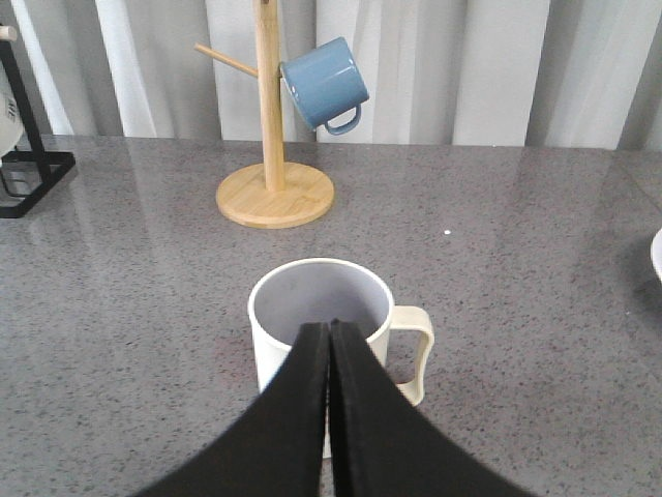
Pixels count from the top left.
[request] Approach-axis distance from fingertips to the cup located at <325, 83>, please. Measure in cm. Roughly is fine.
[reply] 40 cm
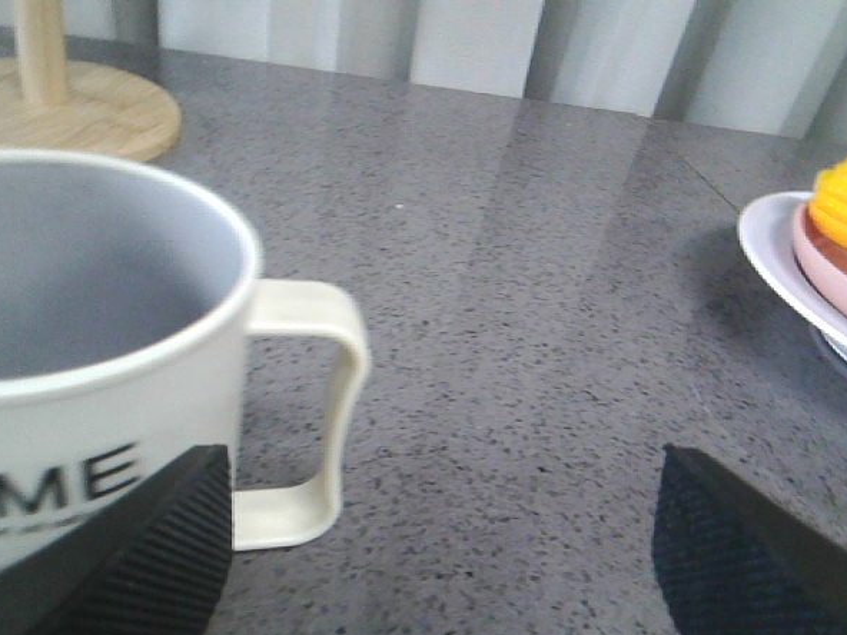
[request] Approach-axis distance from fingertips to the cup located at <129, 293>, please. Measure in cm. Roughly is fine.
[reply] 7 cm
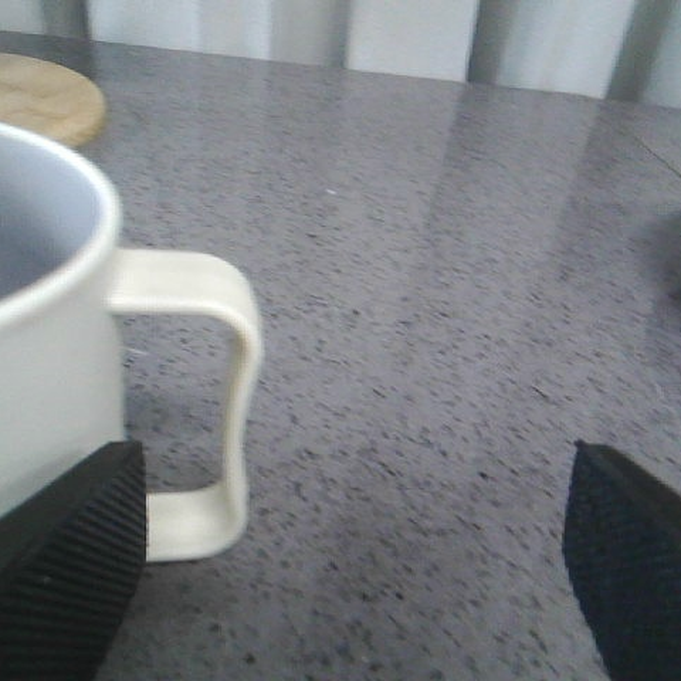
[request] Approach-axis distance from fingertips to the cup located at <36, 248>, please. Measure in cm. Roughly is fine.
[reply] 5 cm
